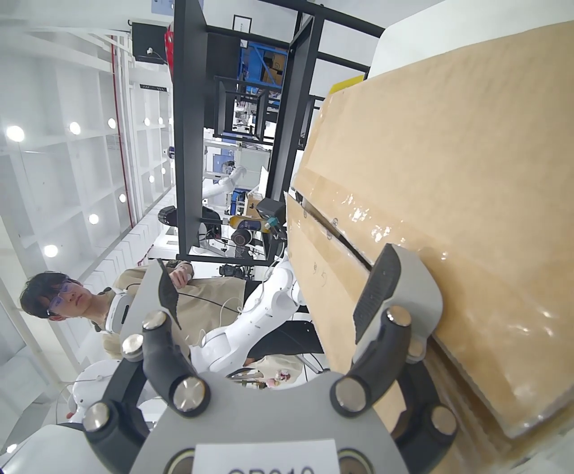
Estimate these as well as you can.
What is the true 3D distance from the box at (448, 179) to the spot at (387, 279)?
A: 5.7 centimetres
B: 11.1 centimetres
A

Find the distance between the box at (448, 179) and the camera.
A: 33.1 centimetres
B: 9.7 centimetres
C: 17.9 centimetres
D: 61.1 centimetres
B

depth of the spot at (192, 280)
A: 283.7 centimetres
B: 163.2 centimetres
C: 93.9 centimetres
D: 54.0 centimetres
C

